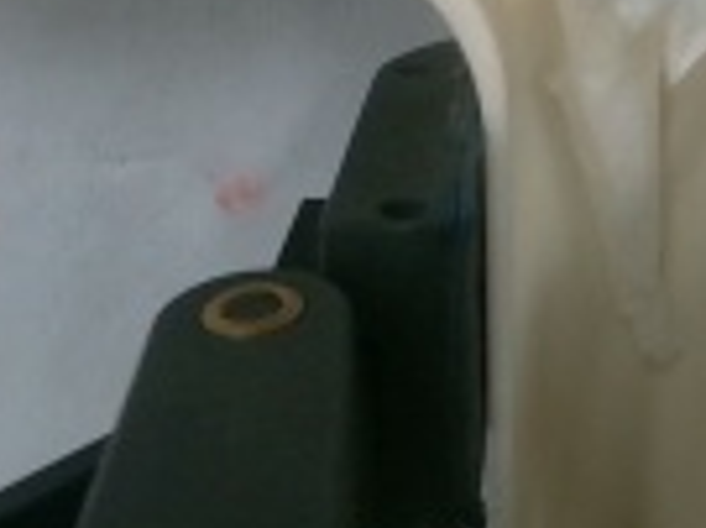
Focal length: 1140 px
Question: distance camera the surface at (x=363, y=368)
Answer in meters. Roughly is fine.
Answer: The depth is 0.07 m.

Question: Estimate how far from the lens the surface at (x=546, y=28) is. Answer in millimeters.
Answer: Somewhere near 83 mm.

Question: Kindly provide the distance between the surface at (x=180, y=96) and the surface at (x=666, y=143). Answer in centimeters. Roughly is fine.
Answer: Around 5 cm.

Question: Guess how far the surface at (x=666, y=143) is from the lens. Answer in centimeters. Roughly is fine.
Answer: The camera is 9 cm from the surface at (x=666, y=143).

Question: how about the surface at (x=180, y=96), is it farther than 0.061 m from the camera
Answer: Yes.

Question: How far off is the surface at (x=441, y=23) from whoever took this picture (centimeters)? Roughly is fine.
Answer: 10 cm, roughly.

